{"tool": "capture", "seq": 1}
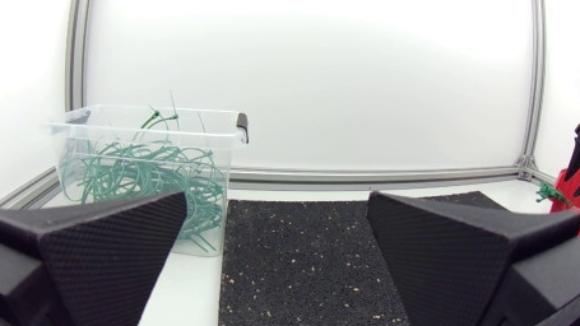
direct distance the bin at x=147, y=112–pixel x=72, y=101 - 242 mm
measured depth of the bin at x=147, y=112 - 437 mm
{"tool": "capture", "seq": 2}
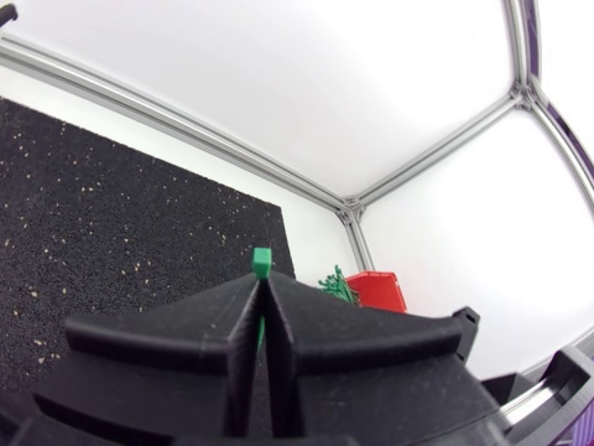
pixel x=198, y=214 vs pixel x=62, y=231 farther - pixel x=198, y=214
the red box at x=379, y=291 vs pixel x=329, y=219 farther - pixel x=329, y=219
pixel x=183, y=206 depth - 407 mm
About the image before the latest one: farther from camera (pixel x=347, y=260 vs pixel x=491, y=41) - pixel x=491, y=41
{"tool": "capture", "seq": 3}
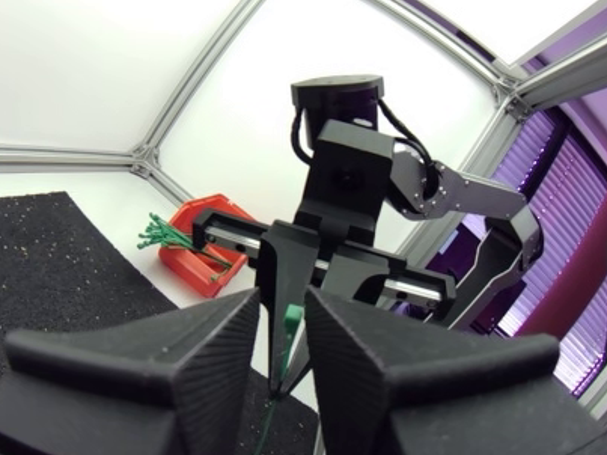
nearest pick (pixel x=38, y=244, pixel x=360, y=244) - pixel x=360, y=244
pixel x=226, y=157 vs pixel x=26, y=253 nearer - pixel x=26, y=253
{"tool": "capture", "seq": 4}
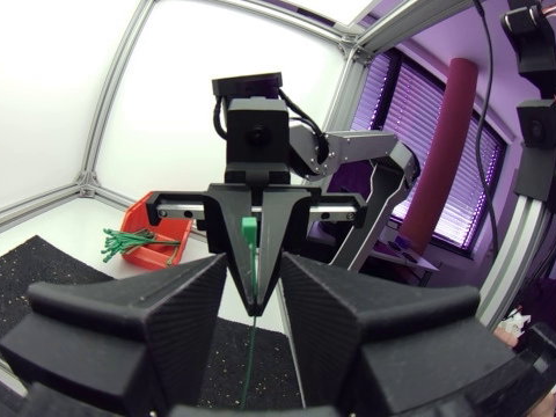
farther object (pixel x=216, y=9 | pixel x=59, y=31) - pixel x=216, y=9
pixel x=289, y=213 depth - 176 mm
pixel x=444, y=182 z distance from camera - 1950 mm
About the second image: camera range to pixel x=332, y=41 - 426 mm
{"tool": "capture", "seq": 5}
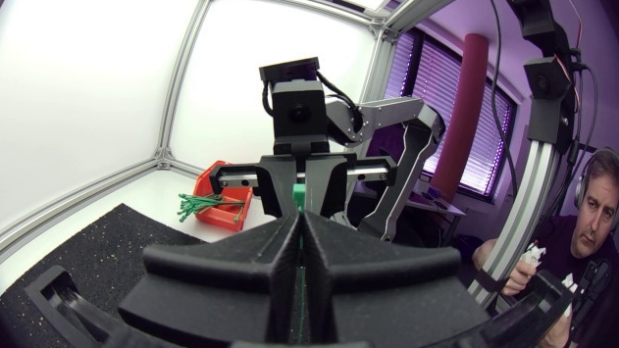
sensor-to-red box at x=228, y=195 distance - 712 mm
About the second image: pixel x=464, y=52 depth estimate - 482 mm
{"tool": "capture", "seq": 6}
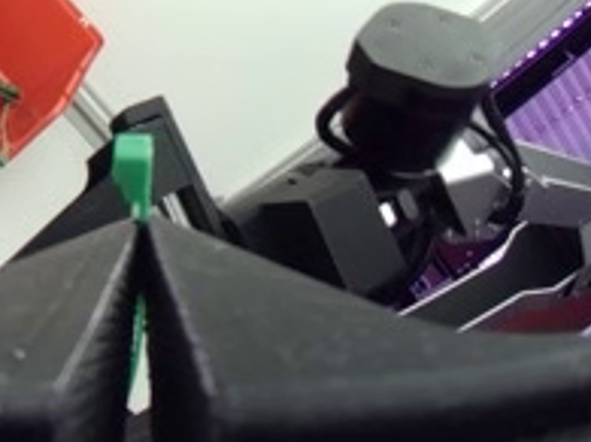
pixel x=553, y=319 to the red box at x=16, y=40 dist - 2105 mm
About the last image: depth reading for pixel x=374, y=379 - 45 mm
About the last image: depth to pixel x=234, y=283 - 75 mm
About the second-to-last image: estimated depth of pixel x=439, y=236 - 1522 mm
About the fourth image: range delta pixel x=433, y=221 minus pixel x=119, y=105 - 1343 mm
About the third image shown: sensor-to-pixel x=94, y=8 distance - 415 mm
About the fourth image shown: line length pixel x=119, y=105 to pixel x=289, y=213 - 799 mm
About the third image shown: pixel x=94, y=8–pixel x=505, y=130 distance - 927 mm
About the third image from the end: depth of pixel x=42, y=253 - 361 mm
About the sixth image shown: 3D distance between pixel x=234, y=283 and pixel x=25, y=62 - 704 mm
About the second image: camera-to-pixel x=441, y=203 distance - 766 mm
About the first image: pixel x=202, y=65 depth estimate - 562 mm
